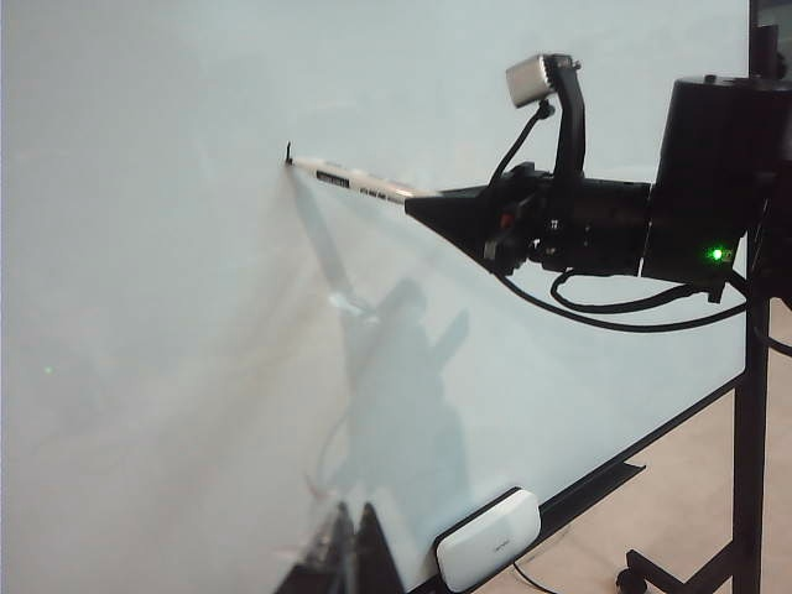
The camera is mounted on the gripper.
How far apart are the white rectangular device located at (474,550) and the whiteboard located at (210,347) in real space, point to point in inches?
13.8in

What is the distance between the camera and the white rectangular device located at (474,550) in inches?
23.1in

